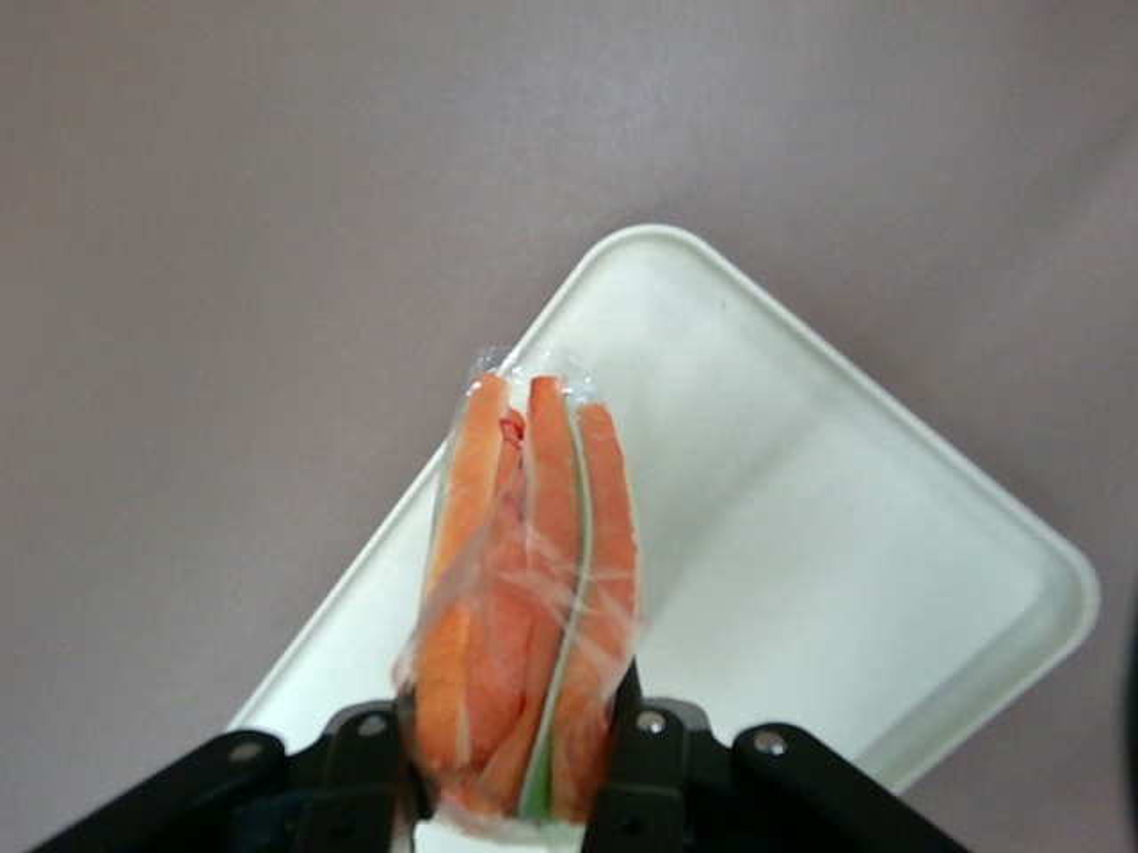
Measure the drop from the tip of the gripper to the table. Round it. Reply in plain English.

The tips are 15 centimeters up.

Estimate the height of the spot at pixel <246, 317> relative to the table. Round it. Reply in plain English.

Its height is 0 centimeters.

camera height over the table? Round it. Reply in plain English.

It's 29 centimeters up.

